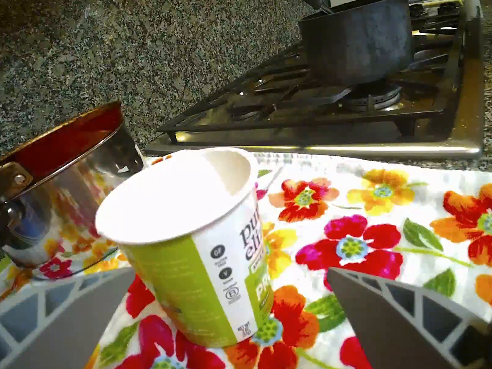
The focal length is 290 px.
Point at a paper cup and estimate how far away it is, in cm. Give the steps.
Pixel: (163, 208)
Endpoints: (172, 158), (193, 342)
Size in pixels = sqrt((193 - 172)**2 + (342 - 158)**2) = 185 px
Physical size ~ 11.1 cm
Distance from the camera = focal length * physical size / size in pixels = 290 * 11.1 / 185 = 17.4 cm
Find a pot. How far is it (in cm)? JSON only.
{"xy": [31, 204], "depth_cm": 23.8}
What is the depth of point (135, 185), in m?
0.175
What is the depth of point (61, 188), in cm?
24.8
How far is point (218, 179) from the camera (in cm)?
18.5
